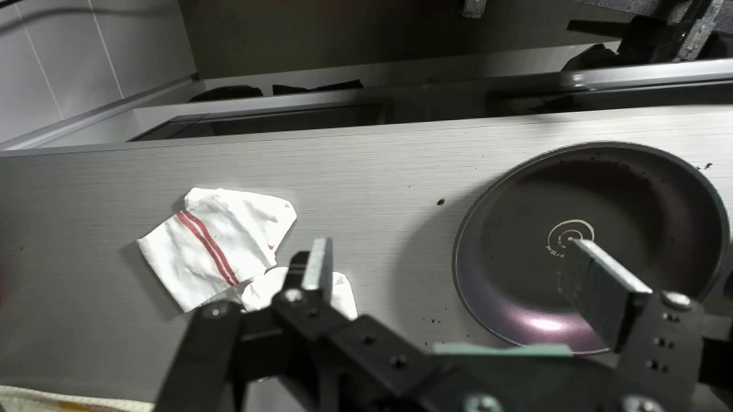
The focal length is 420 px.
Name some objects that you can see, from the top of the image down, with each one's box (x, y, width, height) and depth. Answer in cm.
black frying pan: [453, 142, 276, 212]; 54.1 cm
white red-striped cloth: [137, 188, 159, 124]; 63.5 cm

